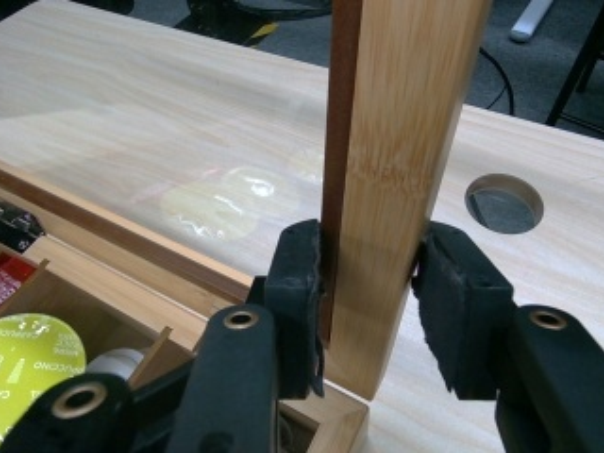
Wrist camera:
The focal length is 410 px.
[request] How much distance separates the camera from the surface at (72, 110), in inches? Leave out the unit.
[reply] 14.5
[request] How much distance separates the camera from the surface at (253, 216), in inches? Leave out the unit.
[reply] 11.0
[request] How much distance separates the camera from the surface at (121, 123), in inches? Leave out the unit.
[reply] 13.8
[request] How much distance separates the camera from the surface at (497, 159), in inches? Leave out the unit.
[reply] 11.1
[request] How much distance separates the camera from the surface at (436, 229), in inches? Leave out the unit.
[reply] 3.6
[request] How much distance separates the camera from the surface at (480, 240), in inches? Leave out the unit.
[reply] 9.7
